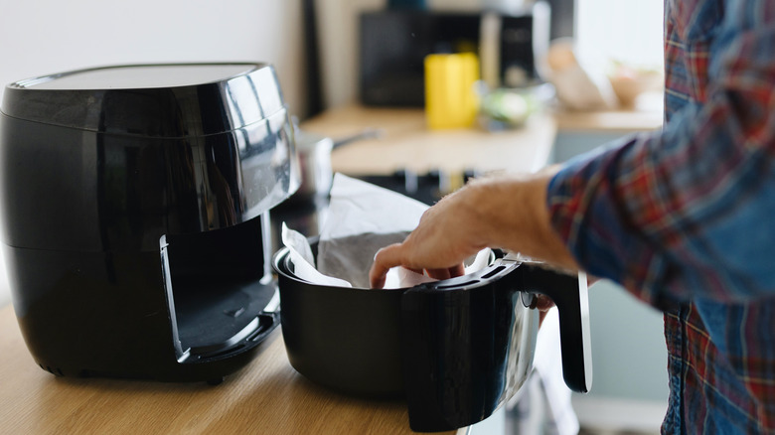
is the yellow container over 0.2 feet wide
(yes/no) Yes.
Work out how far the yellow container is from the camera's viewpoint. In feet, please. Round it. 10
